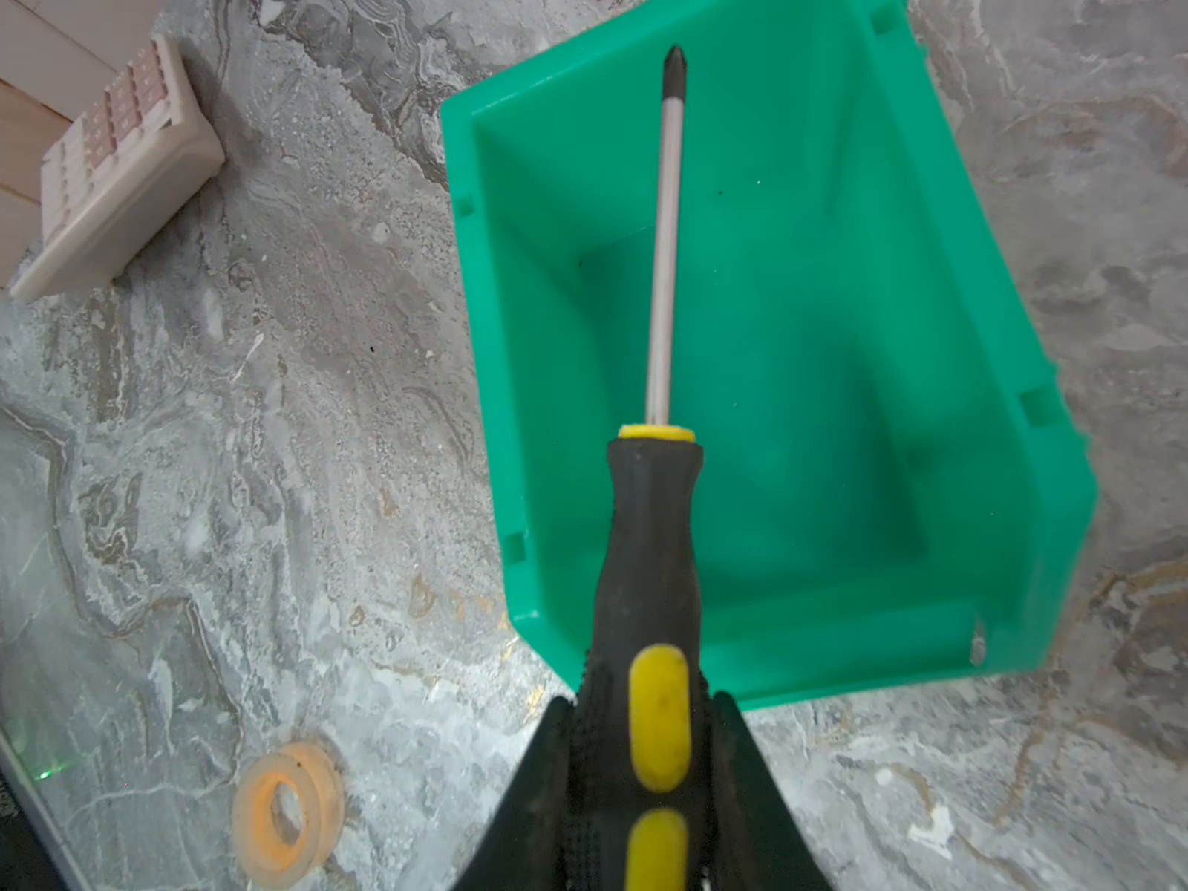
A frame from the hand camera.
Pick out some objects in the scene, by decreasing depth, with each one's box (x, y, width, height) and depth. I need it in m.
1. white calculator: [11, 36, 213, 266]; 0.276 m
2. tape roll: [232, 742, 113, 149]; 0.214 m
3. green plastic bin: [441, 0, 654, 707]; 0.172 m

